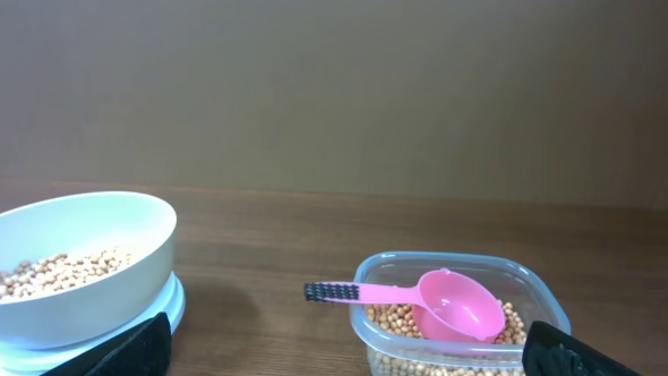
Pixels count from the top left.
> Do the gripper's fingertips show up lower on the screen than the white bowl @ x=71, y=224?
Yes.
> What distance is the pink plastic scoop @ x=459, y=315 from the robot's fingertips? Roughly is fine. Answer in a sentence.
The pink plastic scoop @ x=459, y=315 sits 10 inches from the gripper's fingertips.
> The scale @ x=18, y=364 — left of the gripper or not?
yes
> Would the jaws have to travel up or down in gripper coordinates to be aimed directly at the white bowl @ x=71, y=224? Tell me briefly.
Go down.
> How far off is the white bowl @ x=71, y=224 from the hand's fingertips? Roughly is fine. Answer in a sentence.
The straight-line distance between the gripper tips and the white bowl @ x=71, y=224 is 15 inches.
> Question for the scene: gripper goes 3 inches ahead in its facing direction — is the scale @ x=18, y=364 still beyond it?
yes
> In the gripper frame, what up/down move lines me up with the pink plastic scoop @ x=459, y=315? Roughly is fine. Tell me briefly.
It's 6 inches down.
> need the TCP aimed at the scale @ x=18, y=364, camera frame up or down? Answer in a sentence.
In the gripper's camera frame, the direction toward the scale @ x=18, y=364 is down.
